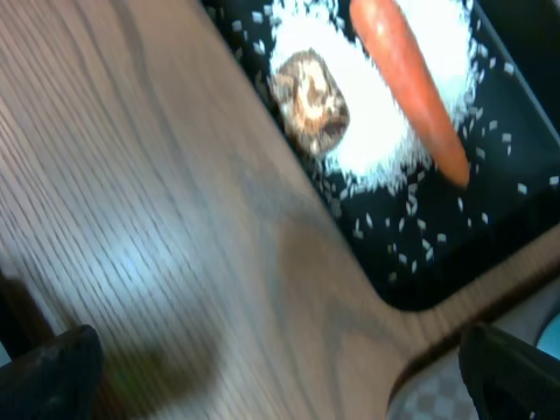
**Question:** Would the fingertips go beyond being level with the carrot if the gripper moved 29cm the way it points?
**Answer:** Yes

**Question:** Is the carrot right of the claw?
**Answer:** Yes

